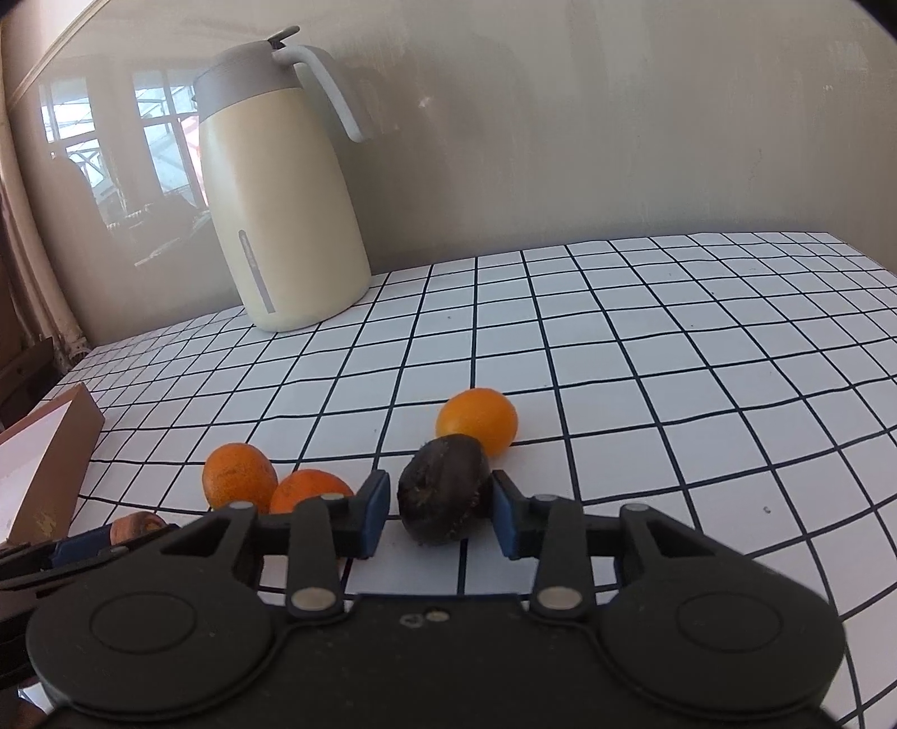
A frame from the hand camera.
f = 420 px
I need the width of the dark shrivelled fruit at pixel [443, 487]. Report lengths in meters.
approx. 0.032 m
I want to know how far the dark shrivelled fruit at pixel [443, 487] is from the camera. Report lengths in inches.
approx. 5.0 in
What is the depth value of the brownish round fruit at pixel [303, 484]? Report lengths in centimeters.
approx. 15.4 cm
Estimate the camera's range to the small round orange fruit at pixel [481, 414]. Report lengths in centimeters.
approx. 17.5 cm
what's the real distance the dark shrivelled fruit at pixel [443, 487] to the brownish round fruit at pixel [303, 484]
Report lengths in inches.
approx. 2.4 in
